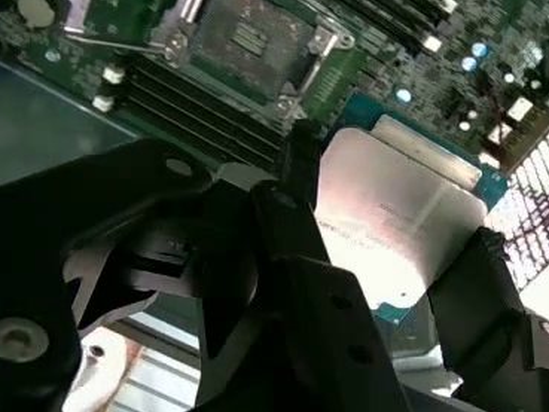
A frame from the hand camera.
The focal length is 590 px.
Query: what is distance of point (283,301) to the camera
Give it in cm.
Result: Approximately 8.5 cm
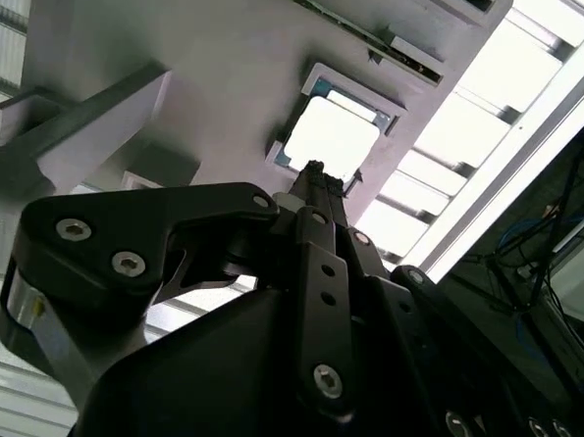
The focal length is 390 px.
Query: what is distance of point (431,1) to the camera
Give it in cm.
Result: Approximately 19.0 cm
